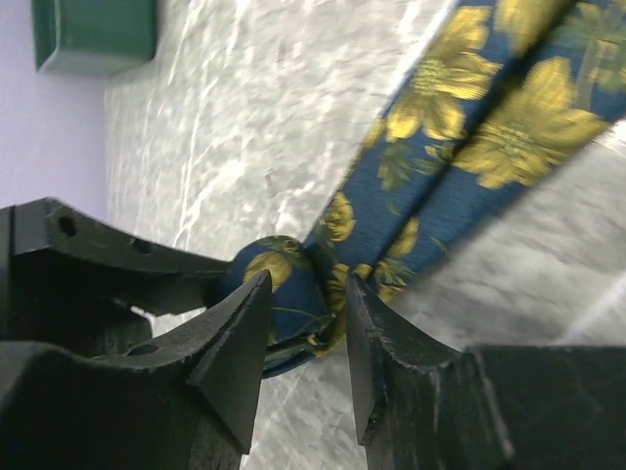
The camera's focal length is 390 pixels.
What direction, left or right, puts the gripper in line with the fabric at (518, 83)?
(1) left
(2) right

2

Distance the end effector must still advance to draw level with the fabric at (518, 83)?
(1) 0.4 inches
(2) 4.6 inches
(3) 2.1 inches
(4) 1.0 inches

4

